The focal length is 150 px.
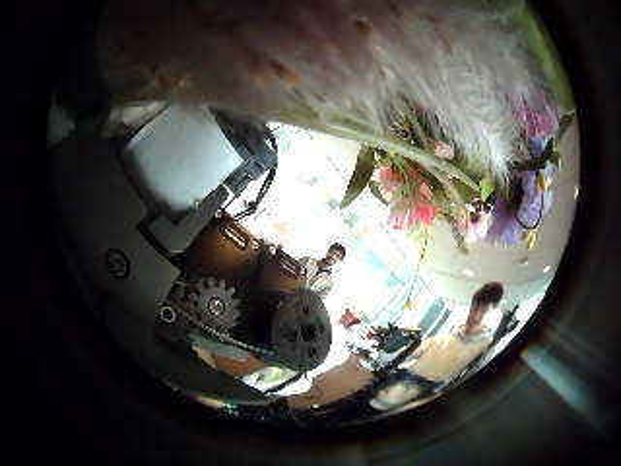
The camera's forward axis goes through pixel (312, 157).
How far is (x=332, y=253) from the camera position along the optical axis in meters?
1.375
